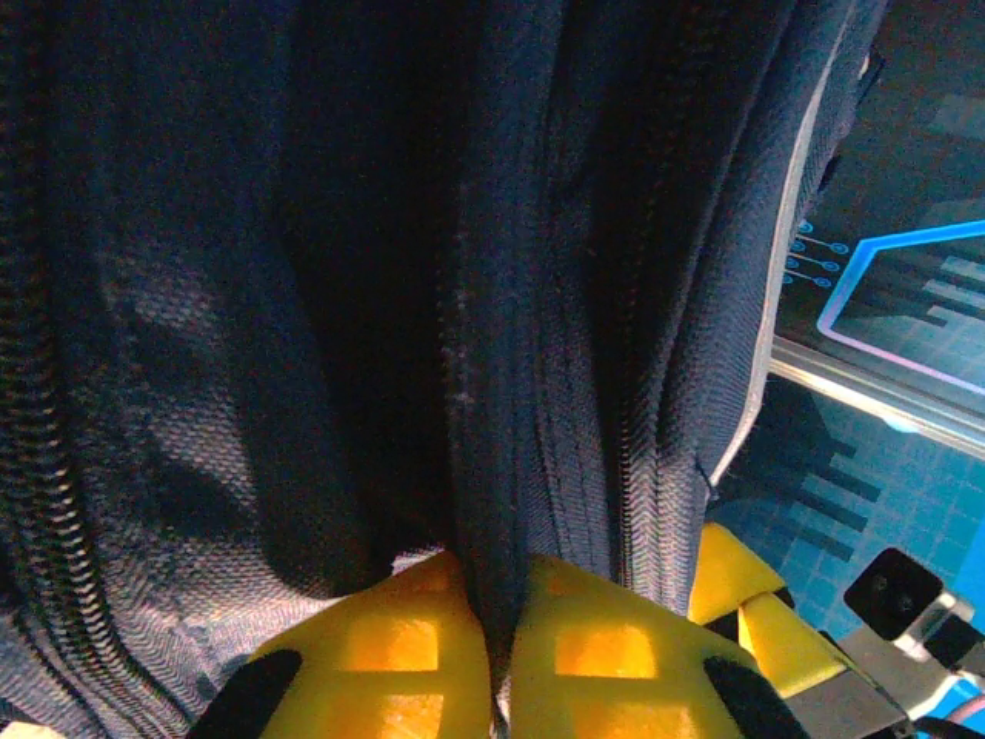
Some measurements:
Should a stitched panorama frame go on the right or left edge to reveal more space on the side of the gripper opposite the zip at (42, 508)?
right
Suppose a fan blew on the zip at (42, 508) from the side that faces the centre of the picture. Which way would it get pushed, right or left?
left
